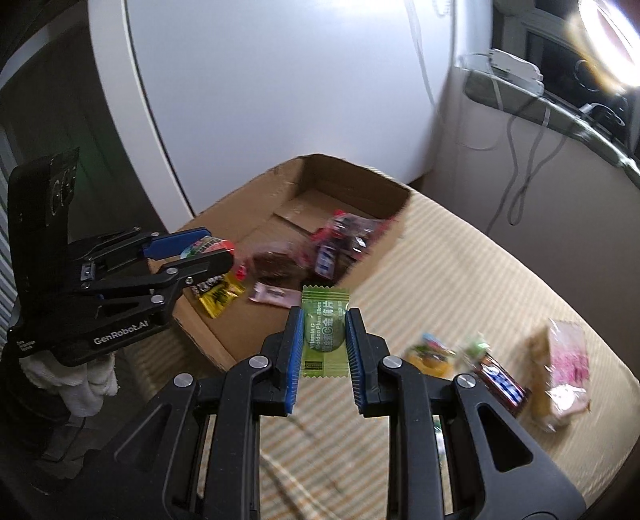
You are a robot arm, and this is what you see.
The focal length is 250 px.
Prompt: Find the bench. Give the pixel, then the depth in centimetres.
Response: Not in this picture.

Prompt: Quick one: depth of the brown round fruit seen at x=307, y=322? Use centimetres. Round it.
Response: Can't see any brown round fruit.

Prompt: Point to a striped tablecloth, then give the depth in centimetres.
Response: x=460, y=264, 26 cm

